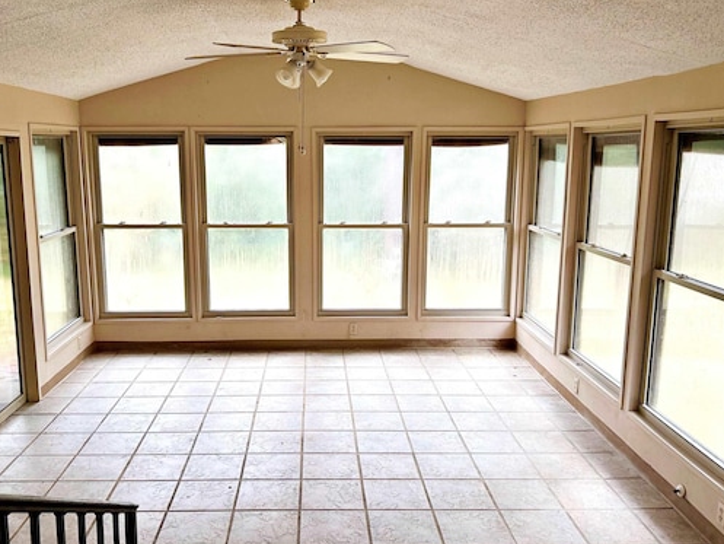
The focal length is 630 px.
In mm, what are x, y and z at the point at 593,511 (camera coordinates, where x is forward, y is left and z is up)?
(3526, -1256, -1301)

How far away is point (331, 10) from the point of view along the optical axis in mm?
3701

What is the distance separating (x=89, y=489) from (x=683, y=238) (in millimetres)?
3663

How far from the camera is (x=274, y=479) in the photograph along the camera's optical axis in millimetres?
3753

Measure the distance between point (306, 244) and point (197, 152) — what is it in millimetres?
1327

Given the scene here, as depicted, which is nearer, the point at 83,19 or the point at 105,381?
the point at 83,19

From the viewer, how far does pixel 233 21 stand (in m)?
3.97

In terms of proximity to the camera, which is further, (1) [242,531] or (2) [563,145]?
(2) [563,145]

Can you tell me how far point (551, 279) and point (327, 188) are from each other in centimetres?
219

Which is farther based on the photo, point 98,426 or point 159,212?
point 159,212

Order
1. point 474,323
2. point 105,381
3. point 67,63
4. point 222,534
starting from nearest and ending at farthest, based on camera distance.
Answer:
point 222,534 < point 67,63 < point 105,381 < point 474,323

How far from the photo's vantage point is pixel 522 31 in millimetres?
3569

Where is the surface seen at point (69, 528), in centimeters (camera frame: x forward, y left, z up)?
(321, 152, -133)

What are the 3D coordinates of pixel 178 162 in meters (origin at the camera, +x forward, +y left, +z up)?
(5.83, 1.72, 1.02)

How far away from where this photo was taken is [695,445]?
3.50 meters

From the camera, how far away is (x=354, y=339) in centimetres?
626

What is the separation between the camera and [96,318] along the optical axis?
5.99 m

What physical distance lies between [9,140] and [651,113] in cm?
426

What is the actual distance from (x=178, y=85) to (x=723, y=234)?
445 centimetres

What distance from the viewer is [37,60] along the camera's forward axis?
383 centimetres

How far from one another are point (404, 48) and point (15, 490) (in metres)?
3.98

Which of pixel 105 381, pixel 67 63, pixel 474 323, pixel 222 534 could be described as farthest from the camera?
pixel 474 323

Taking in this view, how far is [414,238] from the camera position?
6.11m
